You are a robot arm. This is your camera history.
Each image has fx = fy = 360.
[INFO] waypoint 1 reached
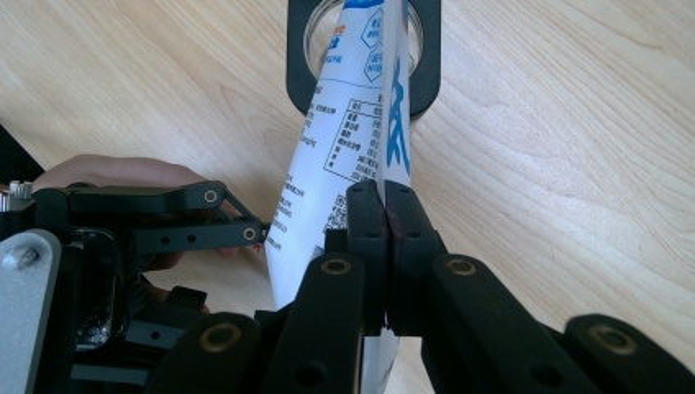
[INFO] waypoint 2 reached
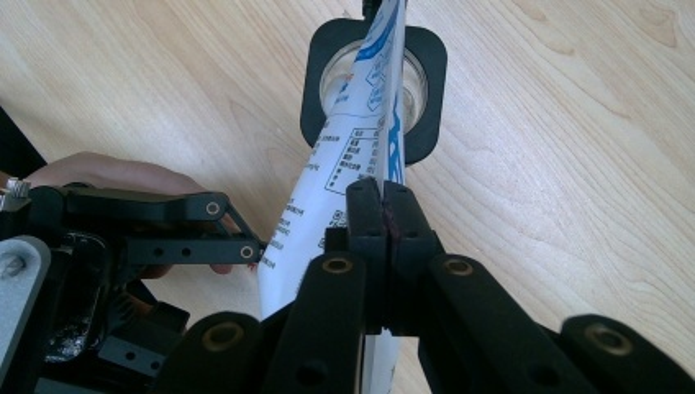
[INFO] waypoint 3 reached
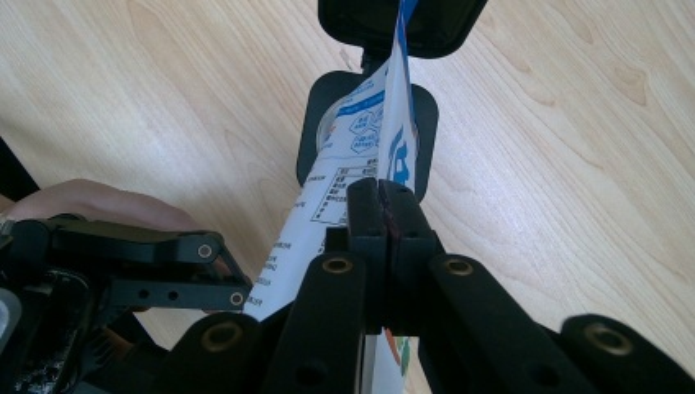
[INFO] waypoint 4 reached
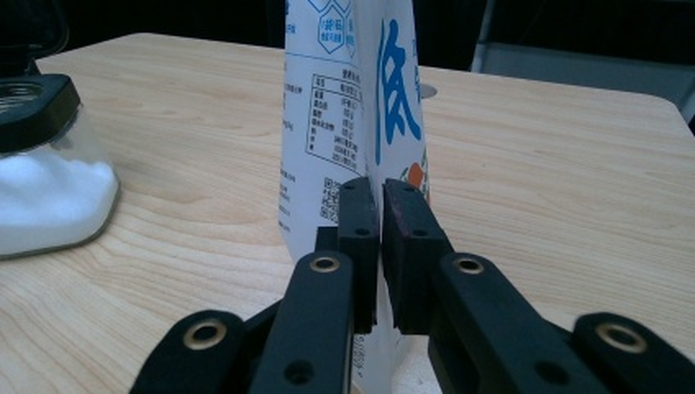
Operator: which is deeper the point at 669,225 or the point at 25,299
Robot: The point at 669,225
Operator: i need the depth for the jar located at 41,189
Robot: About 20.2 cm
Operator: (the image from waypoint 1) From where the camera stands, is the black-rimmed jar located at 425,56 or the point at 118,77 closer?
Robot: The black-rimmed jar located at 425,56
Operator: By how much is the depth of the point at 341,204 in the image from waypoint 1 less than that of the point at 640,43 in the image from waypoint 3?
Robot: 15.8 cm
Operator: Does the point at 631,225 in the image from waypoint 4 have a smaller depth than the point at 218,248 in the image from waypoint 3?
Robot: No
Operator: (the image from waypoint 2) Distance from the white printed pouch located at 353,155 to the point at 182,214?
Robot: About 6.8 cm
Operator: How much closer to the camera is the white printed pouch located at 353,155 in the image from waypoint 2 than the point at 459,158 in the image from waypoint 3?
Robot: 13.8 cm
